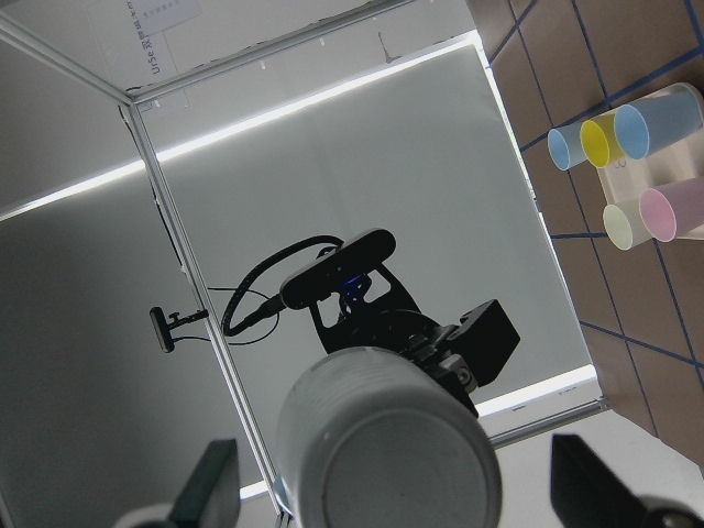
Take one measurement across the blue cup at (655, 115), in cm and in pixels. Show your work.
Physical size ~ 6.6 cm
Opposite edges: (650, 98), (666, 146)
Apparent size = sqrt((666 - 650)**2 + (146 - 98)**2) = 51 px
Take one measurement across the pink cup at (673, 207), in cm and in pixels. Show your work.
Physical size ~ 6.9 cm
Opposite edges: (669, 184), (680, 235)
Apparent size = sqrt((680 - 669)**2 + (235 - 184)**2) = 52 px
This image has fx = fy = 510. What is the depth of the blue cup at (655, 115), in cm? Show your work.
Distance from the camera = focal length * physical size / apparent size = 510 * 6.6 / 51 = 66.0 cm
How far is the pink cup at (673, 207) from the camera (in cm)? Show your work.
Distance from the camera = focal length * physical size / apparent size = 510 * 6.9 / 52 = 67.7 cm
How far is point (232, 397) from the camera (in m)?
1.406
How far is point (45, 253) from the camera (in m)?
2.185
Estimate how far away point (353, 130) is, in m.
2.075
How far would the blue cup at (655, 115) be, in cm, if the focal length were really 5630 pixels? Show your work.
Distance from the camera = focal length * physical size / apparent size = 5630 * 6.6 / 51 = 728.6 cm
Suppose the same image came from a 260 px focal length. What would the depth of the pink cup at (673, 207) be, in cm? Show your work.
Distance from the camera = focal length * physical size / apparent size = 260 * 6.9 / 52 = 34.5 cm
